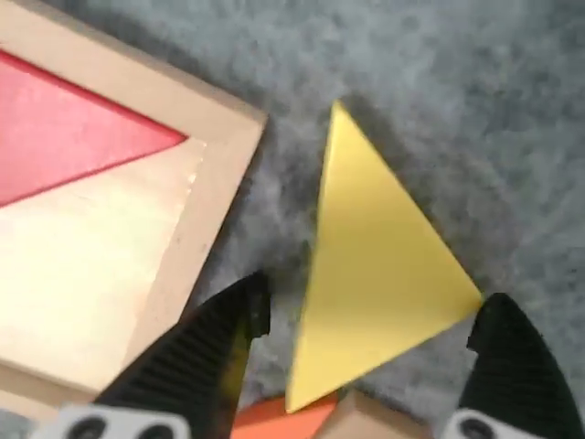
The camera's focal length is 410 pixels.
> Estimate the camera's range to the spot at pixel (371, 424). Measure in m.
I'd estimate 0.127 m.
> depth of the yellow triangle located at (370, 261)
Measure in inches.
The camera is 3.9 in from the yellow triangle located at (370, 261).
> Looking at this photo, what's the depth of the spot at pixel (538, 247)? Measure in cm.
10.8 cm from the camera.
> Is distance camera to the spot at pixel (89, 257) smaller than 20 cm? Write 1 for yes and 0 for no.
1
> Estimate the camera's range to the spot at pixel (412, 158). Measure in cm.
The camera is 9.8 cm from the spot at pixel (412, 158).
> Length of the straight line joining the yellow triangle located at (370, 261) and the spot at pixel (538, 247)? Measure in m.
It comes to 0.046 m.
